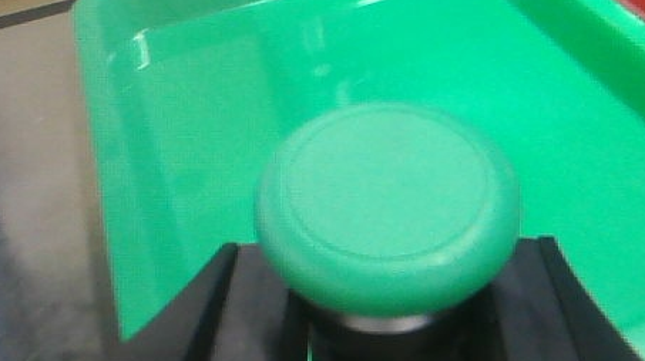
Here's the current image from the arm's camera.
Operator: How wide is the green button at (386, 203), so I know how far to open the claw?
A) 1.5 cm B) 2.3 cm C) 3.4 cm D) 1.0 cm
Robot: C)
